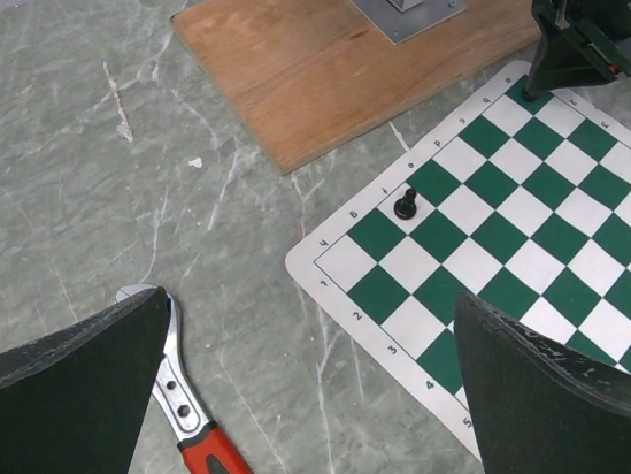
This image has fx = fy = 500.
In terms of distance to the camera, which is greater: the spot at column 146, row 435 or the spot at column 598, row 120?

The spot at column 598, row 120 is the more distant one.

What's the as-the-crow-flies distance from the spot at column 146, row 435 to the spot at column 417, row 346?

The distance is about 20.6 cm.

Depth estimate for the spot at column 294, row 211, please.

42.7 cm or so.

please estimate depth for the spot at column 261, row 252

The spot at column 261, row 252 sits about 41.0 cm away.

Find the depth of the spot at column 491, row 86.

The spot at column 491, row 86 sits about 48.7 cm away.

Please compute the straight-line distance between the spot at column 261, row 252 and the spot at column 294, row 211.

I get 4.7 cm.

Say whether the spot at column 417, row 346 is located less than 91 cm from the camera that shot this. (Y/N)

Y

